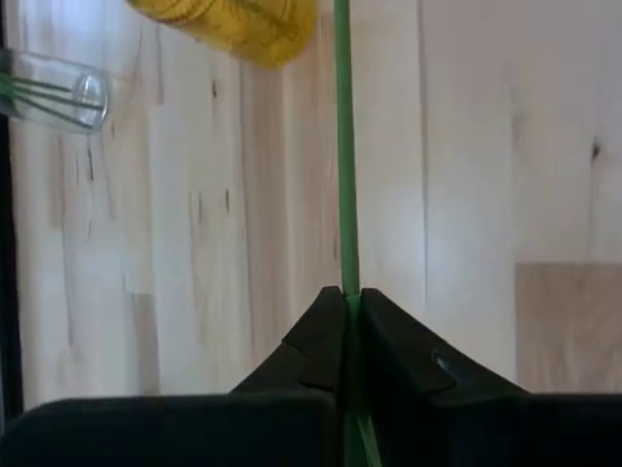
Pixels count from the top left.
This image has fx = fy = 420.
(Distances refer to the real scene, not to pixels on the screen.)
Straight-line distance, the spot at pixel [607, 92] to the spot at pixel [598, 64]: 0.013 meters.
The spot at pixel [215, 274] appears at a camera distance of 0.304 meters.
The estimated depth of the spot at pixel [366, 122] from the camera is 0.239 meters.
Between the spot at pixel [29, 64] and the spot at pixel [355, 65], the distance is 0.262 meters.
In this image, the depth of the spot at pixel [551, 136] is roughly 0.192 meters.
